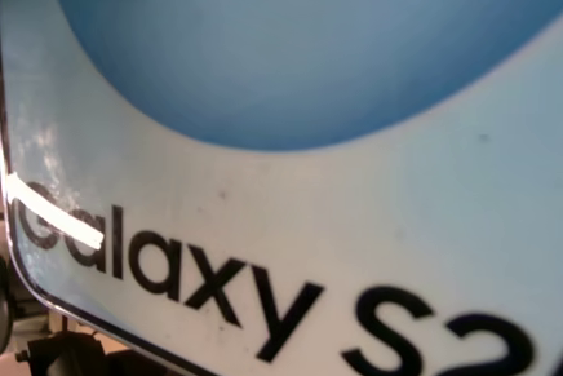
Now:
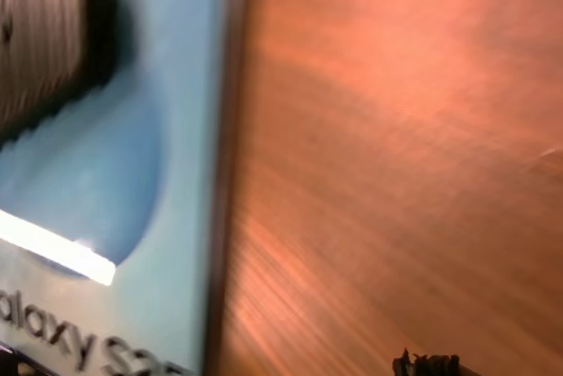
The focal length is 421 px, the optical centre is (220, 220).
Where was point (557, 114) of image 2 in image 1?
out of view
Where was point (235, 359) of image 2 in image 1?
hidden
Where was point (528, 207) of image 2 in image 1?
out of view
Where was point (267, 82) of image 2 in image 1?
hidden
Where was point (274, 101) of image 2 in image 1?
hidden
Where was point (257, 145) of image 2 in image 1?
hidden
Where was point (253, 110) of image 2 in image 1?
hidden
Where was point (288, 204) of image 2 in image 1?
hidden
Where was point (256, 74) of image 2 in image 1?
hidden
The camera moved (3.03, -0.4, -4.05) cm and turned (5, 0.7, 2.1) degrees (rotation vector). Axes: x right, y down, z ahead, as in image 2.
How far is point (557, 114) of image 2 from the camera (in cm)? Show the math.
In image 1: out of view, so can't triangulate
Depth: about 21.6 cm
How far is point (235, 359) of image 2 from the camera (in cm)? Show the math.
In image 1: hidden, so can't triangulate
Depth: about 39.4 cm
